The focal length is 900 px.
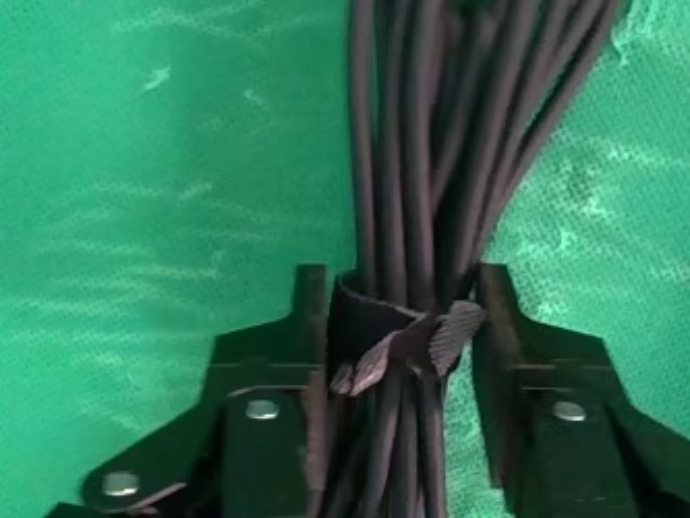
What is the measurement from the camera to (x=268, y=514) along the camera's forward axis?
0.329 ft

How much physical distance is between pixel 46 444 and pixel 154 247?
4.8 centimetres

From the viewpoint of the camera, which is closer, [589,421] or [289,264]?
[589,421]

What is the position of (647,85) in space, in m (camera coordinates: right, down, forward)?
(0.056, -0.032, 0.165)

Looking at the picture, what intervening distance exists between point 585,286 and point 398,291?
0.140 feet

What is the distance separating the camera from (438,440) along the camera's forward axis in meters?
0.16

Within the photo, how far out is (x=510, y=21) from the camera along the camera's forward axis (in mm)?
144

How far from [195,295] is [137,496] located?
0.245ft

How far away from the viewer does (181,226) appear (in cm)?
17.5

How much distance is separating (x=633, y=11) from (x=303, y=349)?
3.41 inches

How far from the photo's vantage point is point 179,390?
0.18m

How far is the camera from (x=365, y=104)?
0.502 ft

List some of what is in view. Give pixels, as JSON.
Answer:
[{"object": "data cable", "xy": [473, 83]}]

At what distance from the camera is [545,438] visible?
0.12m

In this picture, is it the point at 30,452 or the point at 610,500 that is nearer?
the point at 610,500

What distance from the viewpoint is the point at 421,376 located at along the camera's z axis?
0.15 m

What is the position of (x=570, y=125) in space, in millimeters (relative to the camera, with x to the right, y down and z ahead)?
(42, -25, 167)
